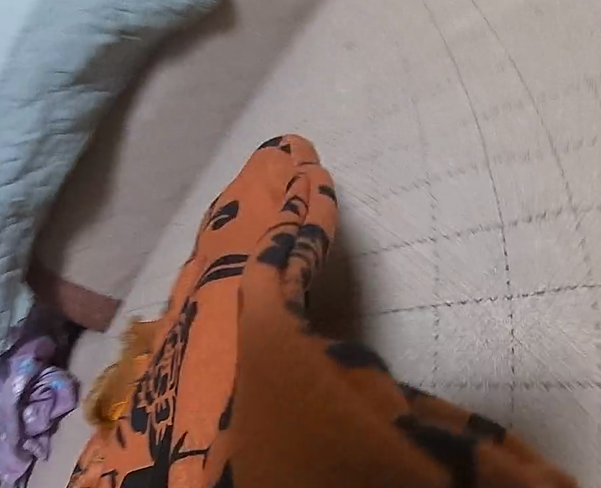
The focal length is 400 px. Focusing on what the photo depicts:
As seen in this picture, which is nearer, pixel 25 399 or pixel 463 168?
pixel 463 168

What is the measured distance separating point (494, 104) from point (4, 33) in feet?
2.626

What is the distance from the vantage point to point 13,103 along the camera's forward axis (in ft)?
1.250

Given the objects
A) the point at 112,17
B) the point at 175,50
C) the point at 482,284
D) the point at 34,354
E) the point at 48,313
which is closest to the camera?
the point at 482,284

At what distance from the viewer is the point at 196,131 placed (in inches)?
18.71

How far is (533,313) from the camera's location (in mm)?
125

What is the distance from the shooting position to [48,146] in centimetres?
38.5

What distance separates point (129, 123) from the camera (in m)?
0.446

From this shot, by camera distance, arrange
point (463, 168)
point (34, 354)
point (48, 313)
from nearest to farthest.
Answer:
point (463, 168) < point (34, 354) < point (48, 313)

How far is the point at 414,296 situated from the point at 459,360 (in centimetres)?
3.8

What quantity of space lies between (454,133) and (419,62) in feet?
0.246

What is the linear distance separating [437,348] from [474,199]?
0.067 m

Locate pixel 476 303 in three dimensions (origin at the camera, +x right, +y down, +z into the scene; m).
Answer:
(0.069, 0.020, 0.145)

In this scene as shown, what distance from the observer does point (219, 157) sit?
18.35 inches

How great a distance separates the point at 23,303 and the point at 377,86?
63.2 cm

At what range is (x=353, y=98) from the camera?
0.277 meters

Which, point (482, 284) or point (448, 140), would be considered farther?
point (448, 140)

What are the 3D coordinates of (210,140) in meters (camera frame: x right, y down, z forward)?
(-0.107, -0.132, 0.485)

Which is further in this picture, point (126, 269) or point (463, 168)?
point (126, 269)

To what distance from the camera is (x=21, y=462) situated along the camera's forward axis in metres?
0.502

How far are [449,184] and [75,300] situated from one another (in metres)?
0.529

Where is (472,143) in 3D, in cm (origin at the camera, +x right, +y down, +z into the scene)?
(8.4, -5.1, 18.0)

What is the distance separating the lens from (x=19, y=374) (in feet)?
1.487
